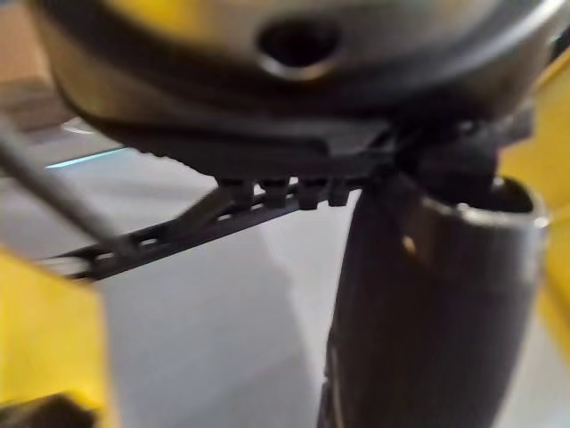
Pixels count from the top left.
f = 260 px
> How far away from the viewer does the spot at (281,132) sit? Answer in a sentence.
It's roughly 45 millimetres from the lens.
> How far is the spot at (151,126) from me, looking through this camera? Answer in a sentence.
Its depth is about 46 millimetres.
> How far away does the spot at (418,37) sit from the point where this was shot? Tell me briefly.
Roughly 38 millimetres.
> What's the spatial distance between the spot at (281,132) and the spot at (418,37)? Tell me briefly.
Close to 24 millimetres.
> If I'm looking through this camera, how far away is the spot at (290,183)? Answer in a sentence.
The camera is 126 millimetres from the spot at (290,183).
